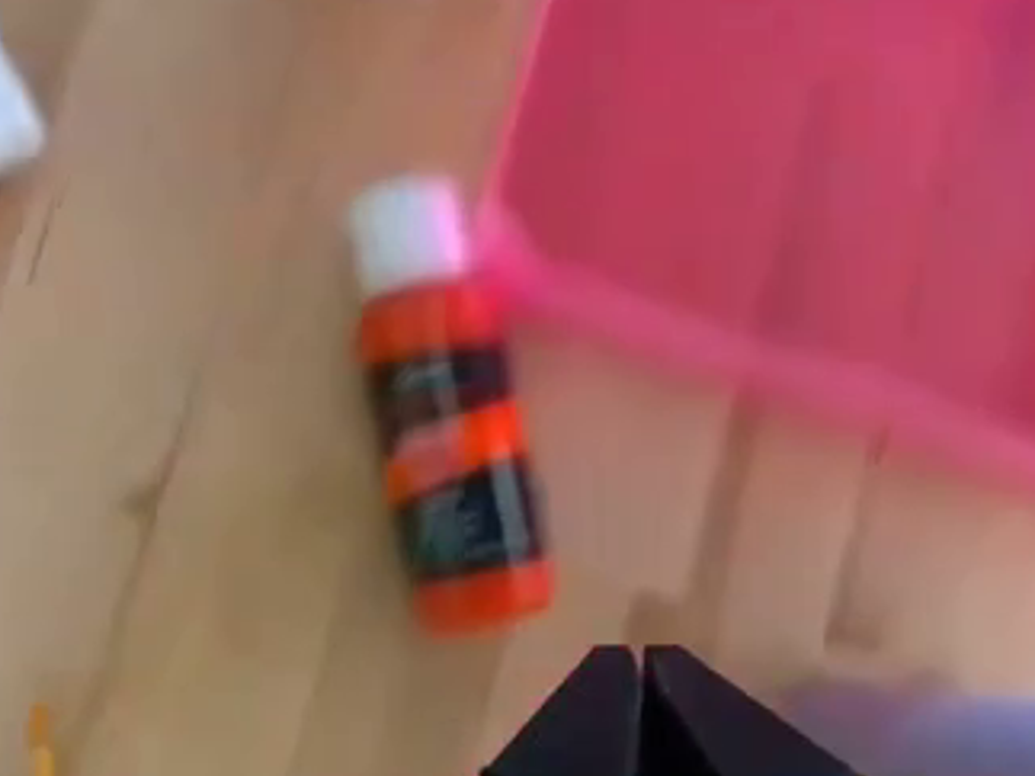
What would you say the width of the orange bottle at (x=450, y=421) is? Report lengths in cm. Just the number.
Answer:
3.0
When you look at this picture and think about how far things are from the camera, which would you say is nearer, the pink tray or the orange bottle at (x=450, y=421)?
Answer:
orange bottle
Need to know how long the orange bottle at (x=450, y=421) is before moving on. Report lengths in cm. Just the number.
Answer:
10.1
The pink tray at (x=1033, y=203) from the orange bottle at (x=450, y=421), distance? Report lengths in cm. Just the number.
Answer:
19.7
